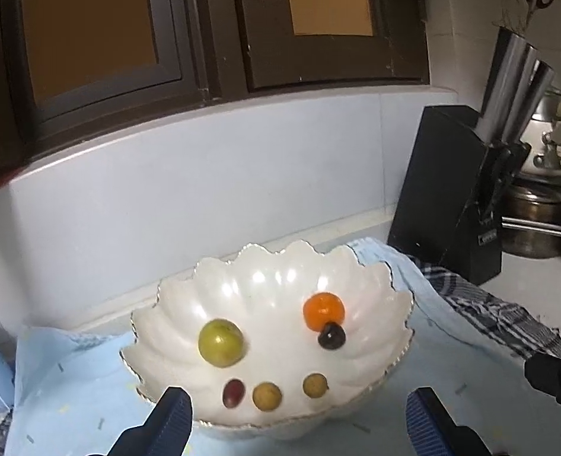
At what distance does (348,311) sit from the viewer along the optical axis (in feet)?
1.29

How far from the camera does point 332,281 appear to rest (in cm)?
42.6

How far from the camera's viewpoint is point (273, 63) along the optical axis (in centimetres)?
49.2

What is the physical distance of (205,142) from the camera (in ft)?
1.39

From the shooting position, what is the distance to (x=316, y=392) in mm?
296

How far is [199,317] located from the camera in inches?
16.40

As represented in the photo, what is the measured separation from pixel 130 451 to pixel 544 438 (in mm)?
311

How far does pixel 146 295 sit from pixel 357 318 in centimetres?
26.5

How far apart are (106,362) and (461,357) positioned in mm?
401

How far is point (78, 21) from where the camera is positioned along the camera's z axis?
1.399 ft

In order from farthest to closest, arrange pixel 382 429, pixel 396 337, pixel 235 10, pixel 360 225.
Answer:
pixel 360 225
pixel 235 10
pixel 396 337
pixel 382 429

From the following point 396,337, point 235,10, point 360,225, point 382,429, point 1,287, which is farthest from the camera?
point 360,225

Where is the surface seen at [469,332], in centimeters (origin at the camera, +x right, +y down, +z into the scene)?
(21.0, 10.9, 35.2)

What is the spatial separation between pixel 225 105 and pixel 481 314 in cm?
41.6

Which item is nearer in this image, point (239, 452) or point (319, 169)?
point (239, 452)

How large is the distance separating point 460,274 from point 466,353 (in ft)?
0.47

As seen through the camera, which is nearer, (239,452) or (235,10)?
(239,452)

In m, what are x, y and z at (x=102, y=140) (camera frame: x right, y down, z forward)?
(-0.207, -0.111, 0.386)

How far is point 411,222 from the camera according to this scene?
19.60 inches

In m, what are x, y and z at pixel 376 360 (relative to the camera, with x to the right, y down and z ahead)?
(0.088, 0.119, 0.308)

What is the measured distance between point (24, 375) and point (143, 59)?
0.47m

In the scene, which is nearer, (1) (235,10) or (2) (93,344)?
(2) (93,344)

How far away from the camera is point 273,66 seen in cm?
49.3
